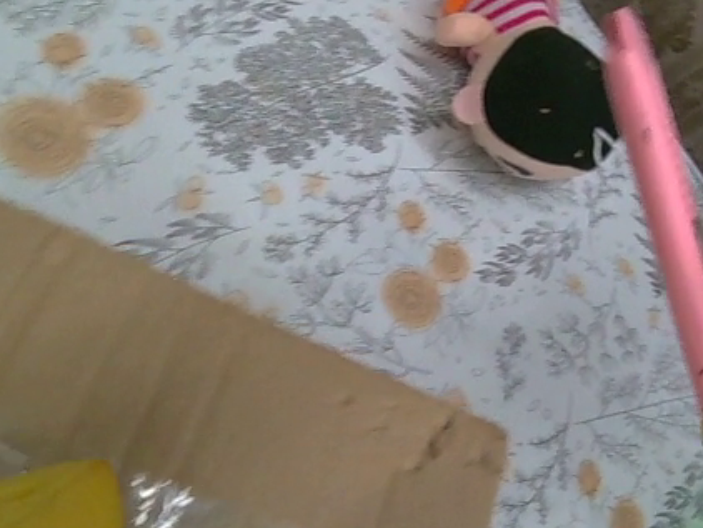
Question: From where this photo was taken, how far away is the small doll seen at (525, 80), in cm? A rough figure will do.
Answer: 40

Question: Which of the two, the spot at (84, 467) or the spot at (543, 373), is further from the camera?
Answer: spot at (543, 373)

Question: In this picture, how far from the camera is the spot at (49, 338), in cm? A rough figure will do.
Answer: 16

